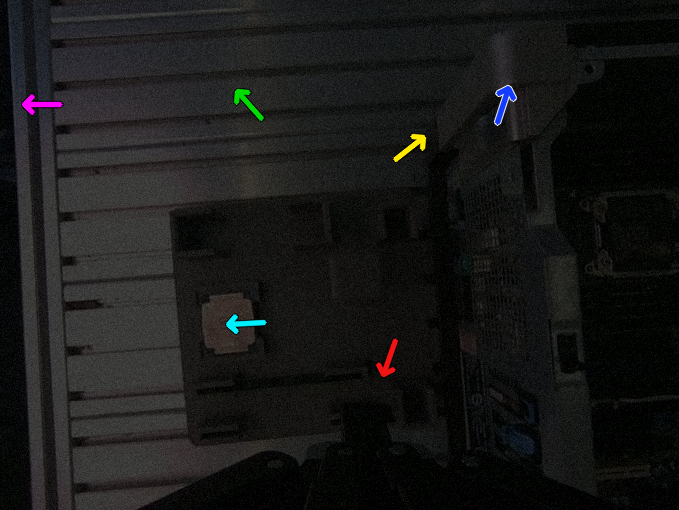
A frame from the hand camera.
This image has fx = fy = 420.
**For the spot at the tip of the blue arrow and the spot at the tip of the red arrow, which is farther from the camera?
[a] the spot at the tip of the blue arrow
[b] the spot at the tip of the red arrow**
[b] the spot at the tip of the red arrow

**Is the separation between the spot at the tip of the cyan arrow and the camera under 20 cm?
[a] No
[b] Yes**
[a] No

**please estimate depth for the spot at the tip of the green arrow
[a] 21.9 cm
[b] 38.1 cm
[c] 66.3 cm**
[b] 38.1 cm

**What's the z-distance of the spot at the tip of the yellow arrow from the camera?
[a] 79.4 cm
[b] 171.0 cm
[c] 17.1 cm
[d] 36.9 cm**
[d] 36.9 cm

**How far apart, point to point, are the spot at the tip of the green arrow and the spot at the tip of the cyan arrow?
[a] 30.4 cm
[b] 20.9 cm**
[b] 20.9 cm

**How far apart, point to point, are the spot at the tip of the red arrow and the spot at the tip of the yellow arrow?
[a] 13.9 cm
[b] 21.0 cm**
[b] 21.0 cm

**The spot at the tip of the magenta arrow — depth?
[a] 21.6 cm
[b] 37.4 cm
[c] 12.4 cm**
[b] 37.4 cm

